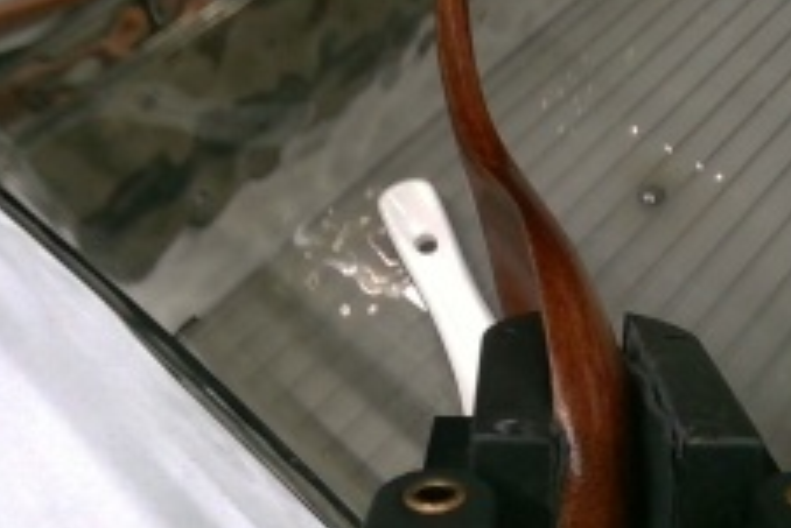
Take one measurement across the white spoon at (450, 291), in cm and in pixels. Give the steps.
Physical size ≈ 1.8 cm
Edges: (418, 306), (475, 280)
Apparent size = sqrt((475 - 418)^2 + (306 - 280)^2) = 63 px
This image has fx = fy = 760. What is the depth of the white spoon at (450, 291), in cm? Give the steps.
Distance = focal length * physical size / apparent size = 760 * 1.8 / 63 = 21.7 cm
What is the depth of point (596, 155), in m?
0.236
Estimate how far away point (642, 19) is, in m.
0.267
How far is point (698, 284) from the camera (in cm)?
21.1
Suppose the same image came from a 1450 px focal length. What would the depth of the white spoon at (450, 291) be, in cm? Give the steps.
Distance = focal length * physical size / apparent size = 1450 * 1.8 / 63 = 41.4 cm
